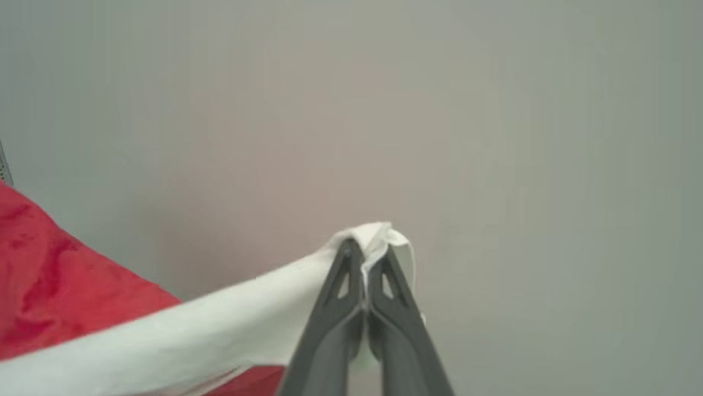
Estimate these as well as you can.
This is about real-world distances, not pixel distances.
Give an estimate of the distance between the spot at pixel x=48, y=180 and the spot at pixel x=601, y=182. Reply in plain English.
Approximately 69.3 cm.

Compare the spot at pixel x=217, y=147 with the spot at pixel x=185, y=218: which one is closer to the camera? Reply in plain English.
The spot at pixel x=217, y=147 is closest.

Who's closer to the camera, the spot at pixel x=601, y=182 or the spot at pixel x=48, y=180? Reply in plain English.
I'd say the spot at pixel x=601, y=182.

